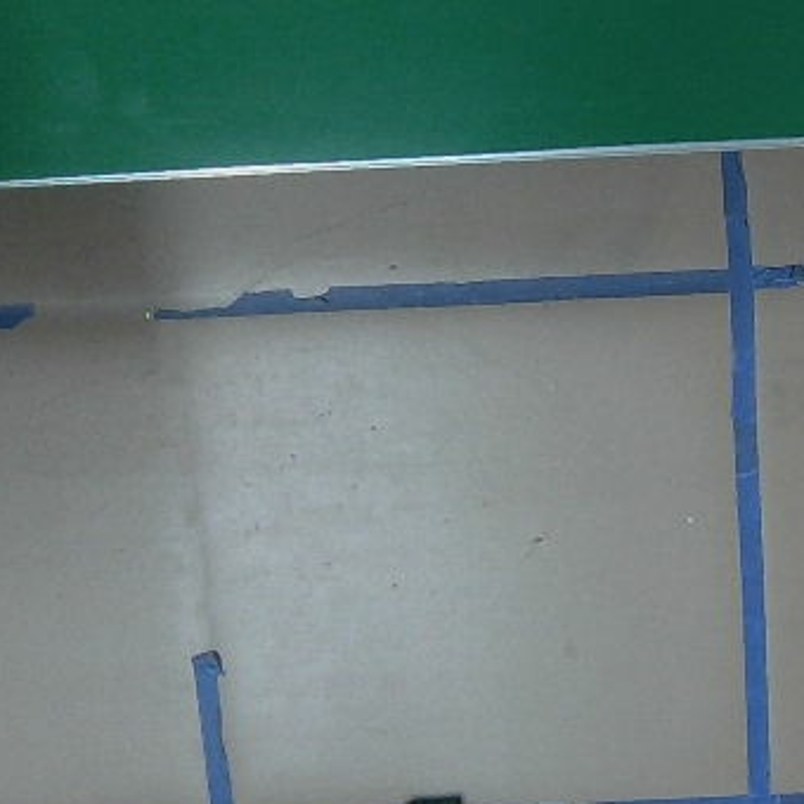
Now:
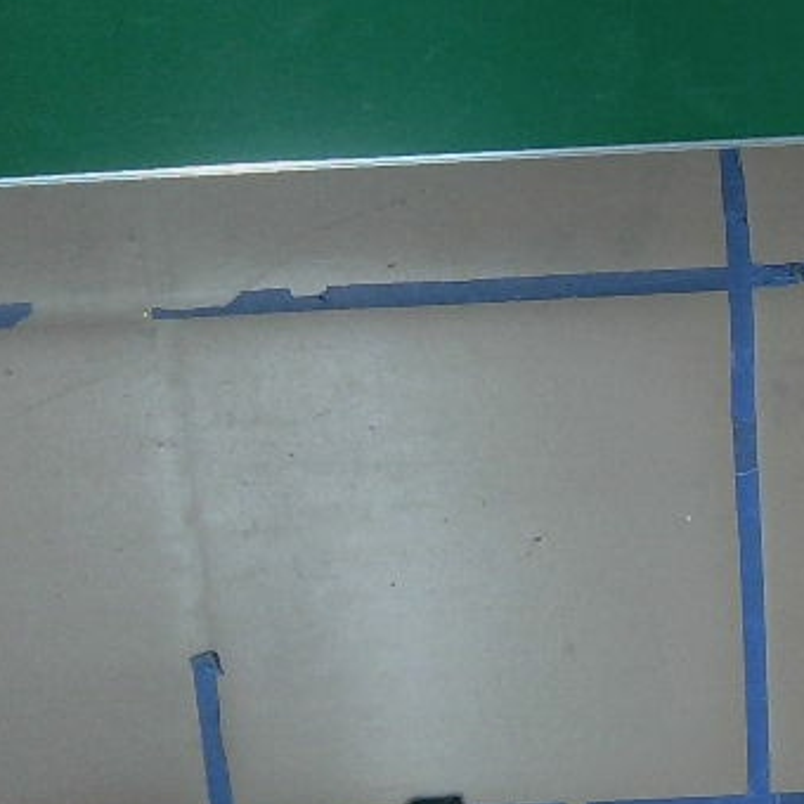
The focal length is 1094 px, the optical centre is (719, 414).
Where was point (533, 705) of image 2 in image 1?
[533, 706]
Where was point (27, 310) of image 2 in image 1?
[29, 311]
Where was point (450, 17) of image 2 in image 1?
[452, 20]
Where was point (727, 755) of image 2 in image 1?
[727, 756]
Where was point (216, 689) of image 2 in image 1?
[217, 689]
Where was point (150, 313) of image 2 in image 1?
[152, 314]
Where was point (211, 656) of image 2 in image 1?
[212, 656]
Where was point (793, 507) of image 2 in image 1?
[793, 508]
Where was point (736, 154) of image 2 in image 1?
[738, 157]
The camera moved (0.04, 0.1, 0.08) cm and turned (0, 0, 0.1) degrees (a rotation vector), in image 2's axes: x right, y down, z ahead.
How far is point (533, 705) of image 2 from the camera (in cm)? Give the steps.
In image 1: (533, 706)
Lens distortion: small
Corrected for the turn = (533, 706) rotated by (0, 0, -0.1) degrees = (534, 706)
Parallax in x = 534 - 533 = 1 px, too small to triangulate
Depth ≈ 49.8 cm
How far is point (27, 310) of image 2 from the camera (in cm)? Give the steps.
In image 1: (29, 311)
Lens distortion: small
Corrected for the turn = (29, 311) rotated by (0, 0, -0.1) degrees = (29, 312)
Parallax in x = 29 - 27 = 2 px, too small to triangulate
Depth ≈ 46.9 cm
